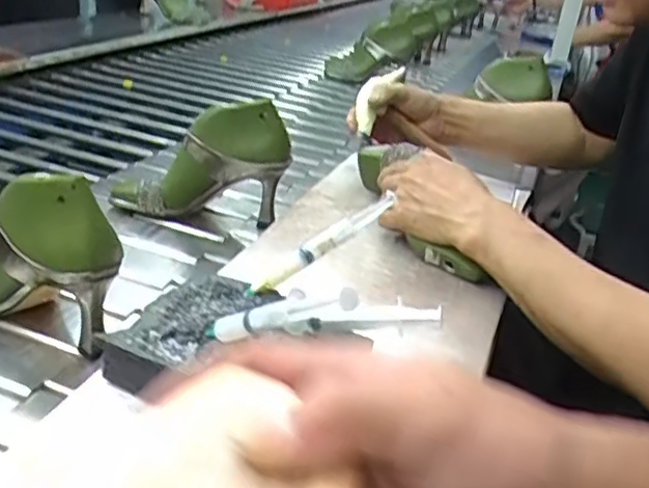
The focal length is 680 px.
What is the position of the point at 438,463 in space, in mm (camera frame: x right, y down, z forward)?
(34, 66, 205)

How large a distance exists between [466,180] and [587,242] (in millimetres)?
2080

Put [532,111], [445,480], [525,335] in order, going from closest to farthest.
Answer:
[445,480]
[525,335]
[532,111]

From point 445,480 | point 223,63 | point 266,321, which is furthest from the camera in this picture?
point 223,63

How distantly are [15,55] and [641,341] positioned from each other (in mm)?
1223

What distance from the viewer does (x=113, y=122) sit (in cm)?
117.4

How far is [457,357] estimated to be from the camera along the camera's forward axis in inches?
22.33

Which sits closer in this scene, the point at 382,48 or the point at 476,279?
the point at 476,279

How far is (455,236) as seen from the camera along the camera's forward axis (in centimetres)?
65.6

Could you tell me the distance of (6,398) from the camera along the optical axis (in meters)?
0.522

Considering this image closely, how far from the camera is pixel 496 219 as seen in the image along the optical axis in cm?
61.8

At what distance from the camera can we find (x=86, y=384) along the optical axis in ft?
1.754

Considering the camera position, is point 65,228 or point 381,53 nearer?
point 65,228

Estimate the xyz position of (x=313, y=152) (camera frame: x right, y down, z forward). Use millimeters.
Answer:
(-19, -160, 1183)

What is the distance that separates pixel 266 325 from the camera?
42.4 cm

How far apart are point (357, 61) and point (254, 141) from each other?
3.526ft

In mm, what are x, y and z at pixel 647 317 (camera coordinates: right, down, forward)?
(255, 58, 538)

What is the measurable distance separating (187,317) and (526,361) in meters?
0.326

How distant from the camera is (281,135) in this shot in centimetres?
80.1

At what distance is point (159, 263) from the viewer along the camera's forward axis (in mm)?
757

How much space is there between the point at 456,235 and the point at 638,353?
7.65 inches

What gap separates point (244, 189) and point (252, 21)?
1.648m

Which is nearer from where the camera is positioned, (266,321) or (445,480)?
(445,480)
